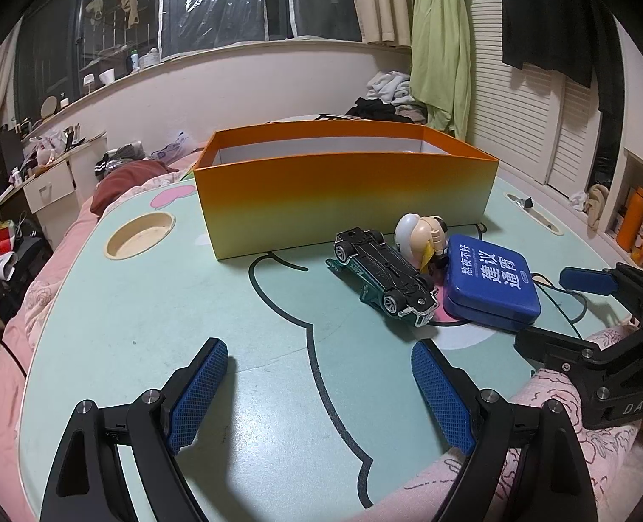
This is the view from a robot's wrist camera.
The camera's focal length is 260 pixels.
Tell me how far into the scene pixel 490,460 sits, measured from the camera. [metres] 0.040 metres
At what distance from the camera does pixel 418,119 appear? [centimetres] 117.3 centimetres
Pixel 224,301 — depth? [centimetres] 14.5 centimetres
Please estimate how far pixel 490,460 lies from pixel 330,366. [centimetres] 8.3 centimetres
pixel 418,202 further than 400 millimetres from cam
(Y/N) N
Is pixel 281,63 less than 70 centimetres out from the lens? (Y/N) N
